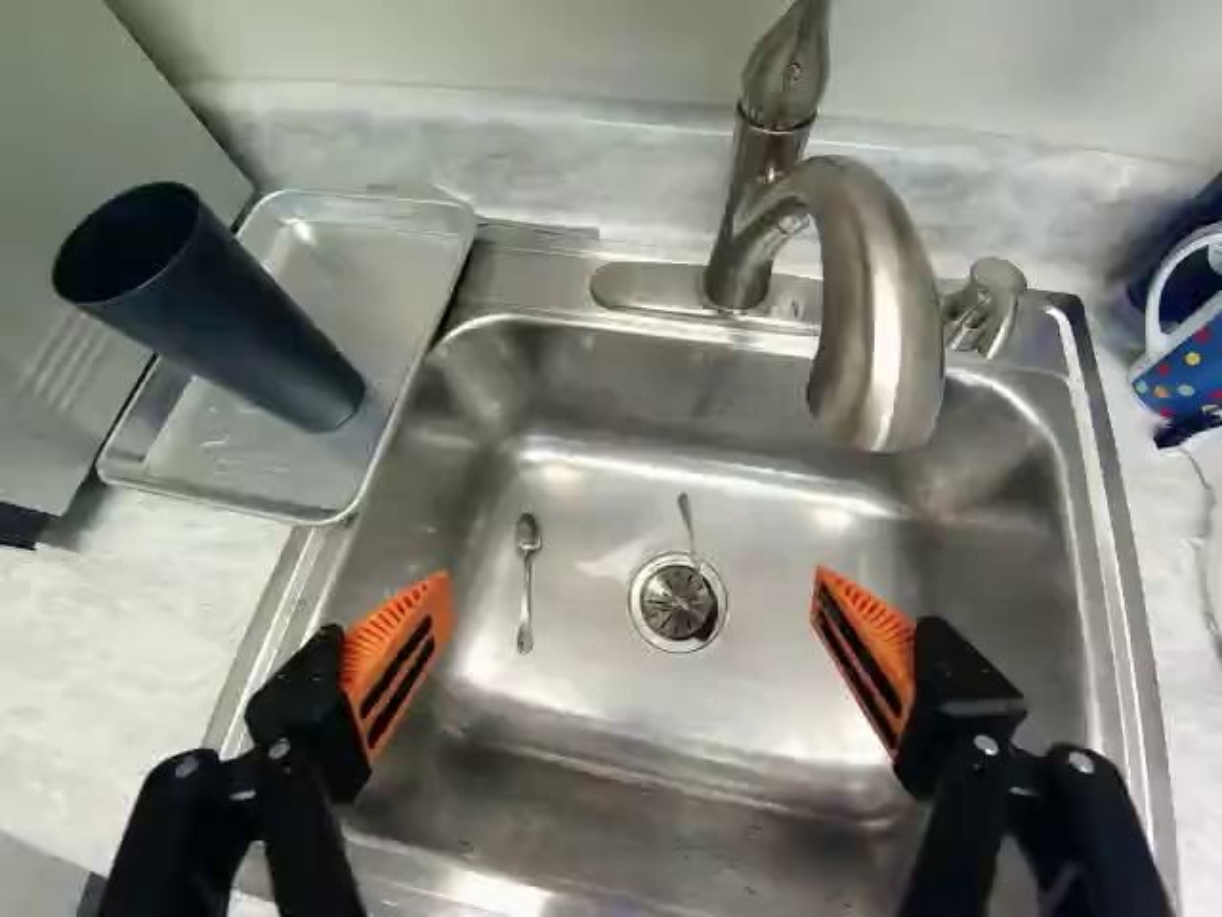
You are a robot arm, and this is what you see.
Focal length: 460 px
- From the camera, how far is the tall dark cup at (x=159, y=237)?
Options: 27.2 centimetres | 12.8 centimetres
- 27.2 centimetres
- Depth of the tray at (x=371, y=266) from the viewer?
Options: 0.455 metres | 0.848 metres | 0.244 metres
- 0.455 metres
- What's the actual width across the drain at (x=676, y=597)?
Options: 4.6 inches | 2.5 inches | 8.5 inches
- 4.6 inches
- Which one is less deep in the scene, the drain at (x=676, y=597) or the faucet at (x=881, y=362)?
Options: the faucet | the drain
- the faucet
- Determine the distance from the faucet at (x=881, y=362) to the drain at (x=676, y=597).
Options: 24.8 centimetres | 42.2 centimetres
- 42.2 centimetres
